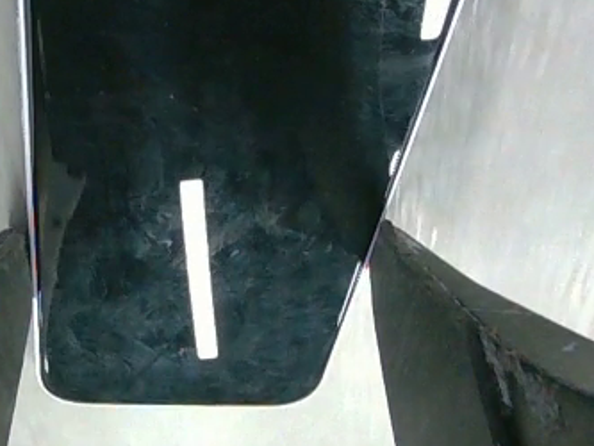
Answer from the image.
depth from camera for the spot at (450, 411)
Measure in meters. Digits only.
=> 0.106
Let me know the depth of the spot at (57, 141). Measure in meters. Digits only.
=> 0.120
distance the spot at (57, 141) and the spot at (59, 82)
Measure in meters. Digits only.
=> 0.012
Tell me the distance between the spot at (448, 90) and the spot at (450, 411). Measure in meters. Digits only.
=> 0.061
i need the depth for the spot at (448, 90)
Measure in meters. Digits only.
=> 0.137
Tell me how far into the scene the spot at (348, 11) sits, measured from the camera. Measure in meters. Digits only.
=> 0.112
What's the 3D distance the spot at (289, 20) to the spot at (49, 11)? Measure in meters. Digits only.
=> 0.038
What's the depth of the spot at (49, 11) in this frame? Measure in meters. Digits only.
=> 0.103
